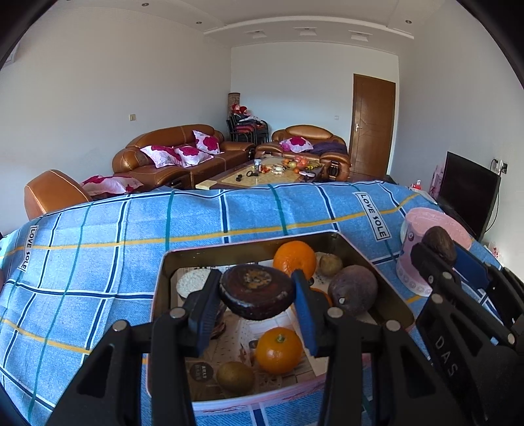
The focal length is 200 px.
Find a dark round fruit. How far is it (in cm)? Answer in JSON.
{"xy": [255, 292], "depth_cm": 9.8}
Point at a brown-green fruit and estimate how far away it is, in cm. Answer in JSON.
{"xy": [353, 289], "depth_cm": 15.1}
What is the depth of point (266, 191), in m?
0.30
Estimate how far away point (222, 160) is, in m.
2.52
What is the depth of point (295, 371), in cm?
12.7
